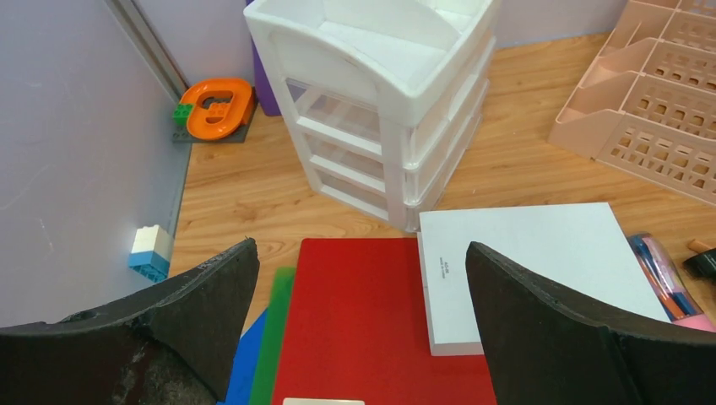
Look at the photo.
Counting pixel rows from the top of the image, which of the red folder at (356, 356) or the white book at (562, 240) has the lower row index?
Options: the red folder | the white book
the white book
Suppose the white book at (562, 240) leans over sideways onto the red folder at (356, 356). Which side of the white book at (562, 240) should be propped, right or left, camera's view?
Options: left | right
left
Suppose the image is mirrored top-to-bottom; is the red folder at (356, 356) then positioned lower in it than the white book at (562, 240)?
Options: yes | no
no
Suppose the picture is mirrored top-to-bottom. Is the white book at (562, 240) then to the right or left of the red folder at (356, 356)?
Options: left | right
right
